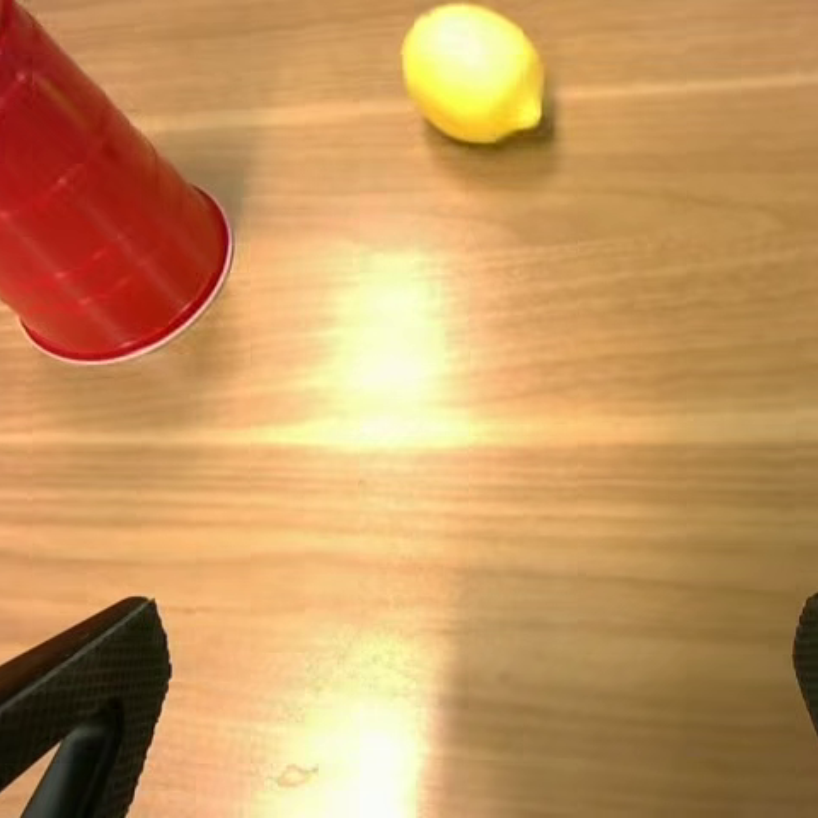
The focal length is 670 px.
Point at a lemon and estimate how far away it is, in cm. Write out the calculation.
Position in the image: (472, 72)
Opposite edges: (403, 74), (544, 74)
Span in the image = 544 - 403 = 141 px
Actual span ≈ 5.8 cm
Depth = focal length · actual span / span in the image = 670 · 5.8 / 141 = 27.6 cm
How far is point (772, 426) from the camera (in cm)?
23.0
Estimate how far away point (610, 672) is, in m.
0.204
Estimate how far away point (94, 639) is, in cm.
7.1
